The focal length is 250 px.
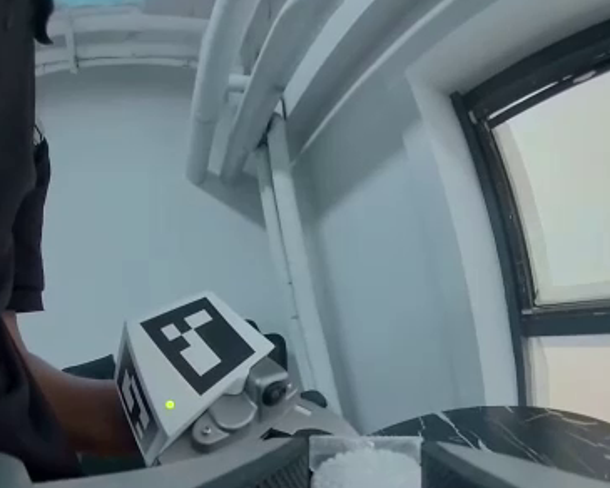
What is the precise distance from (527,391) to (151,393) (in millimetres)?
1035

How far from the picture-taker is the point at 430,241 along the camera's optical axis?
68.3 centimetres

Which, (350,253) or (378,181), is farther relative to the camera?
(350,253)

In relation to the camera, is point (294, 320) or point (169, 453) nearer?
point (169, 453)

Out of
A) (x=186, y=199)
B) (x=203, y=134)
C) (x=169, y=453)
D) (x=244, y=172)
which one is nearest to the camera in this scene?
(x=169, y=453)

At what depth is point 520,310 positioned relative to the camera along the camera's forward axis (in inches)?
24.90

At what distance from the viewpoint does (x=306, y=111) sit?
122.9 centimetres

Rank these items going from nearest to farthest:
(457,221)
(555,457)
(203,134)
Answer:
(555,457) → (457,221) → (203,134)

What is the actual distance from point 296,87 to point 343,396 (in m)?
1.52

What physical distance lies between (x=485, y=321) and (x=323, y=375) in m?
0.69

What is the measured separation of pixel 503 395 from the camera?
532 millimetres

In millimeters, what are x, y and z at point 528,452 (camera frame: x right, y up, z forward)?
(425, -385, 252)

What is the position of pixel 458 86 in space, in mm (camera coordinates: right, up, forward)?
(522, 626, 807)

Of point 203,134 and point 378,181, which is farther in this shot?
point 203,134

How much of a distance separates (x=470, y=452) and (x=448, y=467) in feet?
0.05

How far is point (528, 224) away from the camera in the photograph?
0.68 m

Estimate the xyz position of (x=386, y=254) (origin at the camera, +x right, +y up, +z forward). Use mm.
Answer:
(285, -31, 866)

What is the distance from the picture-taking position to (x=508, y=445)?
29.8 cm

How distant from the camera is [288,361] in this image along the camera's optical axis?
124.7 centimetres

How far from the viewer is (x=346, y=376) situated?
113.3 centimetres

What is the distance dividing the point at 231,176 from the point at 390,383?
4.681ft

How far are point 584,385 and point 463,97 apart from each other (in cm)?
114.0

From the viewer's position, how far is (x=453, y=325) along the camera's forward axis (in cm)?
60.0
